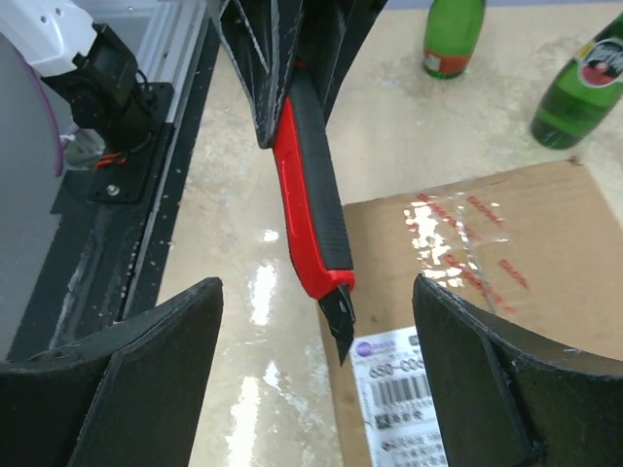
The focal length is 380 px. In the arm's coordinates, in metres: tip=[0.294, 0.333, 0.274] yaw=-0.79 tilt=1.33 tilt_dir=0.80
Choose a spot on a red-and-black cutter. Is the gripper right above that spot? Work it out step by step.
Red-and-black cutter: pixel (314, 218)
Where the gripper would land: (317, 292)
Offset right in the image ≈ -0.001 m
Offset up in the image ≈ 0.029 m
Image right, in the arm's axes = (cos(yaw), sin(yaw)) = (cos(-0.79), sin(-0.79)) = (0.704, -0.710)
Image up, in the arm's axes = (-sin(yaw), cos(yaw)) = (0.710, 0.704)
Move = offset right * image right + offset up * image up = -0.001 * (0.704, -0.710) + 0.029 * (0.710, 0.704) = (0.020, 0.021) m
Goal = tip + move = (0.294, 0.333) + (0.020, 0.021) = (0.314, 0.354) m
Length of the move = sqrt(0.020^2 + 0.021^2) = 0.029 m
Lined up (within 0.02 m)? 0.029 >= 0.02, so no
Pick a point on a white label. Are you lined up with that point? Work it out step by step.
White label: pixel (403, 435)
Where the gripper would land: (317, 292)
Offset right in the image ≈ 0.038 m
Offset up in the image ≈ -0.054 m
Image right, in the arm's axes = (cos(yaw), sin(yaw)) = (cos(-0.79), sin(-0.79)) = (0.704, -0.710)
Image up, in the arm's axes = (-sin(yaw), cos(yaw)) = (0.710, 0.704)
Move = offset right * image right + offset up * image up = 0.038 * (0.704, -0.710) + (-0.054) * (0.710, 0.704) = (-0.012, -0.065) m
Goal = tip + move = (0.294, 0.333) + (-0.012, -0.065) = (0.282, 0.268) m
Length of the move = sqrt((-0.012)^2 + (-0.065)^2) = 0.066 m
Lined up (within 0.02 m)? 0.066 >= 0.02, so no
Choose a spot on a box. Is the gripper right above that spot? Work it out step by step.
Box: pixel (524, 242)
Where the gripper would land: (317, 292)
Offset right in the image ≈ 0.114 m
Offset up in the image ≈ 0.044 m
Image right, in the arm's axes = (cos(yaw), sin(yaw)) = (cos(-0.79), sin(-0.79)) = (0.704, -0.710)
Image up, in the arm's axes = (-sin(yaw), cos(yaw)) = (0.710, 0.704)
Move = offset right * image right + offset up * image up = 0.114 * (0.704, -0.710) + 0.044 * (0.710, 0.704) = (0.111, -0.050) m
Goal = tip + move = (0.294, 0.333) + (0.111, -0.050) = (0.405, 0.283) m
Length of the move = sqrt(0.111^2 + (-0.050)^2) = 0.122 m
Lined up (within 0.02 m)? 0.122 >= 0.02, so no
